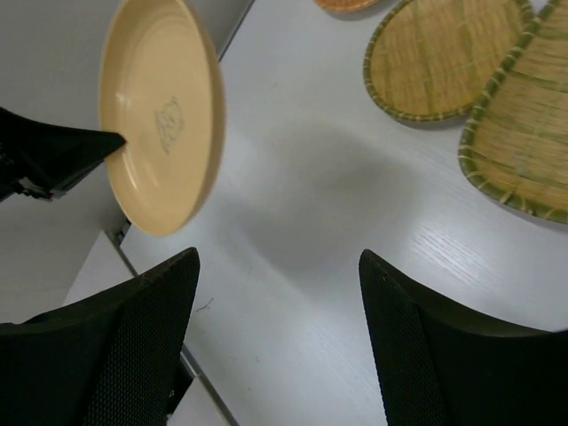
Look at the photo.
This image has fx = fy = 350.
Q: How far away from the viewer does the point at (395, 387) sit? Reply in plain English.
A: In this image, the depth of the point at (395, 387) is roughly 96 millimetres.
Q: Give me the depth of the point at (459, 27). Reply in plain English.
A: As far as I can tell, the point at (459, 27) is 388 millimetres from the camera.
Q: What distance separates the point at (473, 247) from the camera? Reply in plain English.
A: Looking through the camera, the point at (473, 247) is about 346 millimetres away.
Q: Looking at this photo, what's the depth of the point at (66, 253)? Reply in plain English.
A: In this image, the depth of the point at (66, 253) is roughly 703 millimetres.
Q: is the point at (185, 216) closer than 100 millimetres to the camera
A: no
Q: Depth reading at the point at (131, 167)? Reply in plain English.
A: The point at (131, 167) has a depth from the camera of 352 millimetres.
